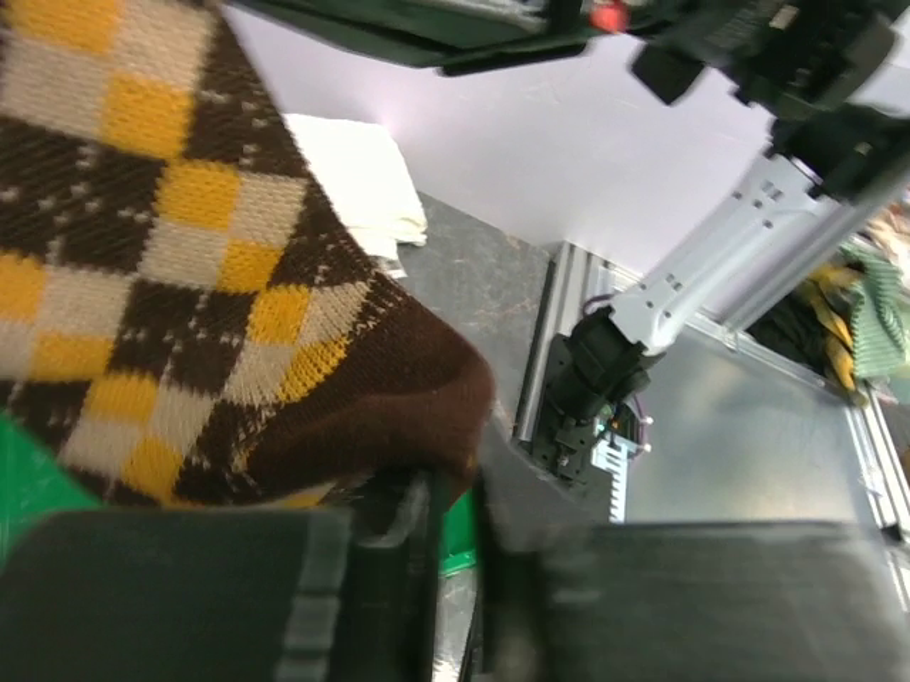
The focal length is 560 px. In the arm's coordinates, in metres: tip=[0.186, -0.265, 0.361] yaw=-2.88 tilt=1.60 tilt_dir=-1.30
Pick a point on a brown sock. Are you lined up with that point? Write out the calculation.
Brown sock: at (206, 348)
Going straight down, the gripper lands at: (304, 672)
Offset right in the picture ≈ -0.064 m
Offset up in the picture ≈ 0.001 m
Picture right, in the arm's axes = (cos(yaw), sin(yaw)) = (cos(-2.88), sin(-2.88)) = (-0.966, -0.259)
Picture up, in the arm's axes = (-sin(yaw), cos(yaw)) = (0.259, -0.966)
Move = offset right × picture right + offset up × picture up = -0.064 × (-0.966, -0.259) + 0.001 × (0.259, -0.966) = (0.062, 0.016) m
New position = tip + move = (0.186, -0.265) + (0.062, 0.016) = (0.248, -0.249) m
Length of the move = √(0.062² + 0.016²) = 0.064 m
Lined up (within 0.02 m)? 0.064 ≥ 0.02, so no
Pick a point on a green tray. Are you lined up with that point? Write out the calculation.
Green tray: at (36, 489)
Going straight down, the gripper lands at: (304, 672)
Offset right in the picture ≈ -0.214 m
Offset up in the picture ≈ 0.101 m
Picture right, in the arm's axes = (cos(yaw), sin(yaw)) = (cos(-2.88), sin(-2.88)) = (-0.966, -0.259)
Picture up, in the arm's axes = (-sin(yaw), cos(yaw)) = (0.259, -0.966)
Move = offset right × picture right + offset up × picture up = -0.214 × (-0.966, -0.259) + 0.101 × (0.259, -0.966) = (0.233, -0.042) m
New position = tip + move = (0.186, -0.265) + (0.233, -0.042) = (0.419, -0.307) m
Length of the move = √(0.233² + (-0.042)²) = 0.237 m
Lined up (within 0.02 m)? 0.237 ≥ 0.02, so no
